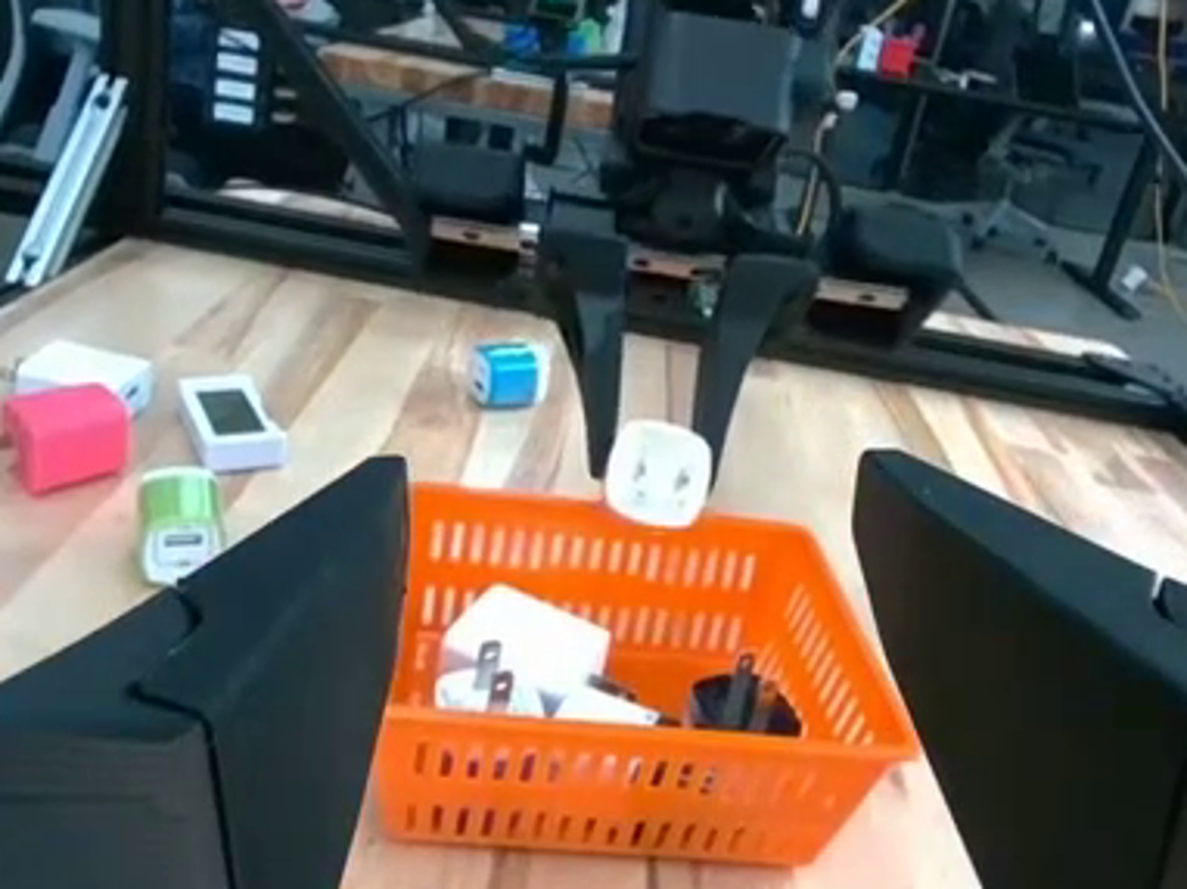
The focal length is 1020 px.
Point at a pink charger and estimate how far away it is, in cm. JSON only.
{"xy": [63, 424], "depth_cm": 40.1}
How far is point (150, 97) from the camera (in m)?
0.66
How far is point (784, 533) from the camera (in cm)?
36.0
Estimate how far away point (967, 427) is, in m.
0.63
